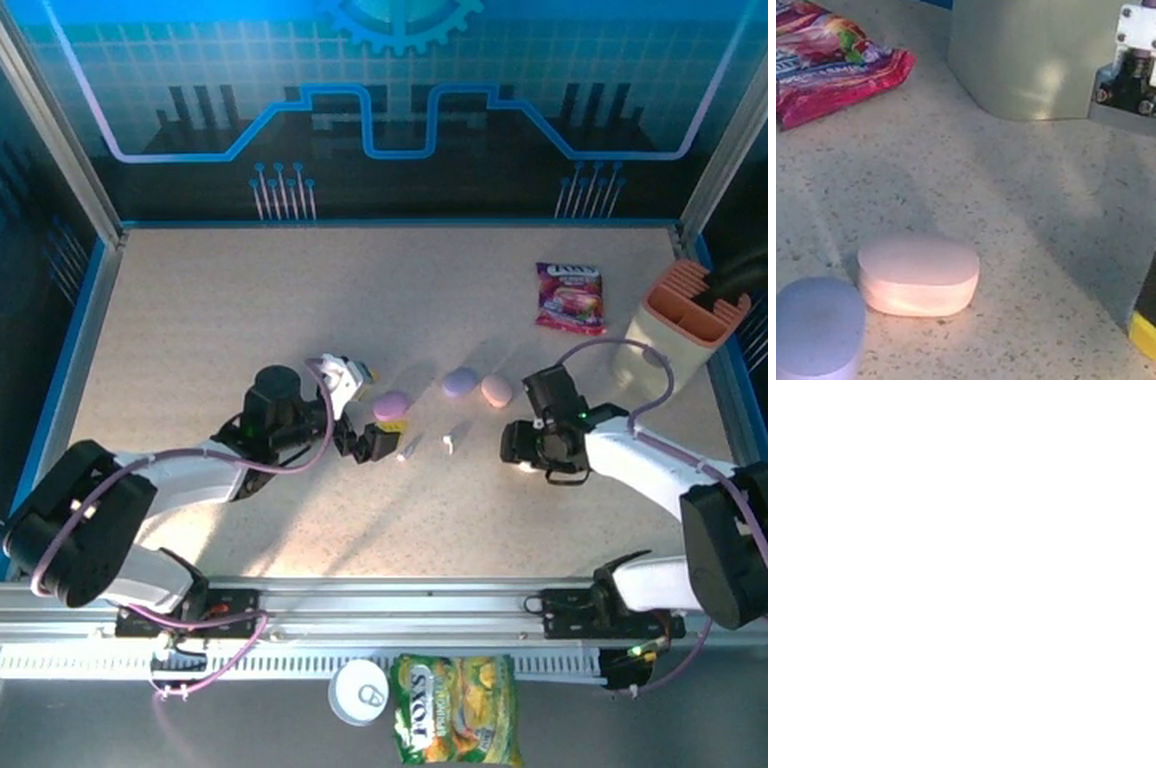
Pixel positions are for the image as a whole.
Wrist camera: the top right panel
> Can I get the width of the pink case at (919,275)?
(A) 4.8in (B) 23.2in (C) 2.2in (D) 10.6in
C
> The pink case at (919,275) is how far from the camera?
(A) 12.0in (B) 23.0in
A
